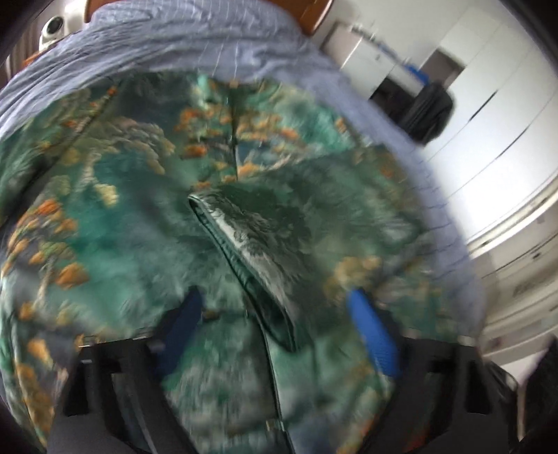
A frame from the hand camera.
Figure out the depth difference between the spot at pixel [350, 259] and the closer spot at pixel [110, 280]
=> 7.8 centimetres
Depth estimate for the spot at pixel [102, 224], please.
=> 13.7 centimetres
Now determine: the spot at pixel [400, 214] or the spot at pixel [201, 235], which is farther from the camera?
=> the spot at pixel [400, 214]
